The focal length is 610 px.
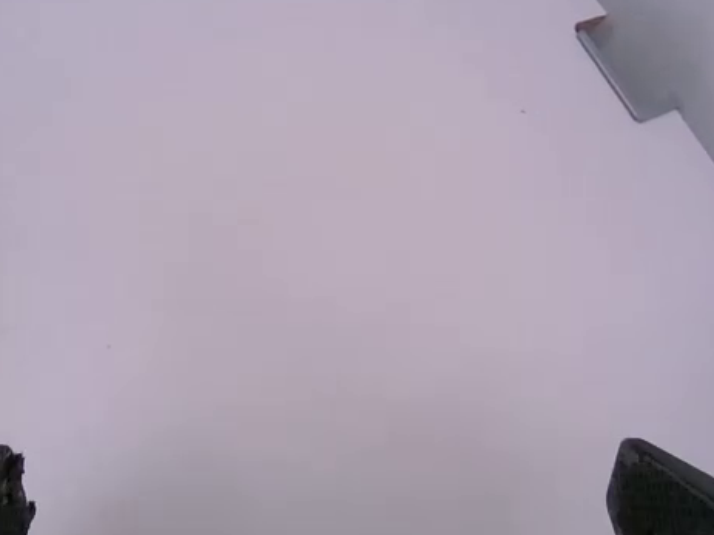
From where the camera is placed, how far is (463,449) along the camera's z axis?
229 millimetres

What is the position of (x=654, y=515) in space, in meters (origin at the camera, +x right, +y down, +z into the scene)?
(0.041, 0.034, 0.086)

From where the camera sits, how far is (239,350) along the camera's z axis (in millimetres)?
216

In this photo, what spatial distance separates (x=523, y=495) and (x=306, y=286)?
112 mm

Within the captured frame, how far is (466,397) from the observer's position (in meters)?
0.237

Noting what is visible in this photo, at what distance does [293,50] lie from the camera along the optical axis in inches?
10.69

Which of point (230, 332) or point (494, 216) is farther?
point (494, 216)

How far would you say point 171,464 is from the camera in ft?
0.644

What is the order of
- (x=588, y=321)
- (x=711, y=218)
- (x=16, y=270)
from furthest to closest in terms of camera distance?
(x=711, y=218)
(x=588, y=321)
(x=16, y=270)

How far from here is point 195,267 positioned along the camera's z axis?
22.2 centimetres

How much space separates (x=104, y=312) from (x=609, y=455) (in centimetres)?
20.1

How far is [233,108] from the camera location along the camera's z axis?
251 millimetres

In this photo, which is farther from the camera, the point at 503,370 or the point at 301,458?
the point at 503,370

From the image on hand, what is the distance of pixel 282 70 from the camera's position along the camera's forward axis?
10.45 inches

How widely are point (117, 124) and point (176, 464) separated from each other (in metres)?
0.132

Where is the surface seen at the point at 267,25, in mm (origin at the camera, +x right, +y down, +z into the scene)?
(-41, -111, 272)

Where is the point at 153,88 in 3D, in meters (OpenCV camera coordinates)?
(-0.084, -0.074, 0.243)

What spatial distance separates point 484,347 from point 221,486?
0.115 m

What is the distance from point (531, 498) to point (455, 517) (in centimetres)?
3.2

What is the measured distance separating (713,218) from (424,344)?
0.578 ft

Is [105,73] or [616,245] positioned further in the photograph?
[616,245]

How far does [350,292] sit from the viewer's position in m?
0.238

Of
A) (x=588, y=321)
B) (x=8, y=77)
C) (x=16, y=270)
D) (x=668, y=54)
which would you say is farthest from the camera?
(x=668, y=54)
